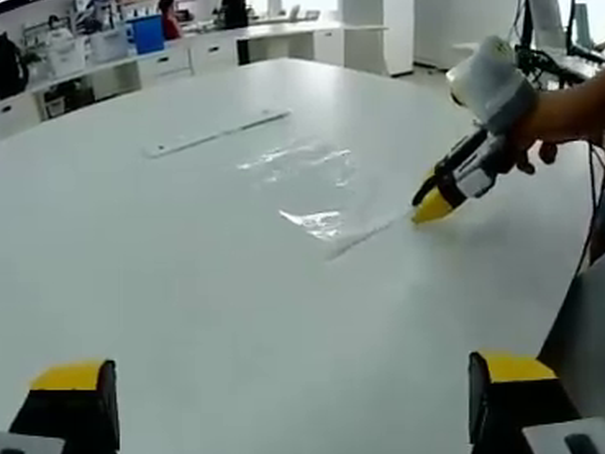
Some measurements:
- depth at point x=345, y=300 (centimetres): 28.7
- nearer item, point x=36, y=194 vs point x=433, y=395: point x=433, y=395
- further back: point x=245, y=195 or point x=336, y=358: point x=245, y=195
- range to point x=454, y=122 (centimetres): 64.2
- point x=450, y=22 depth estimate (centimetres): 405.3
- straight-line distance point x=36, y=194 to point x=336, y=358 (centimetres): 53.7
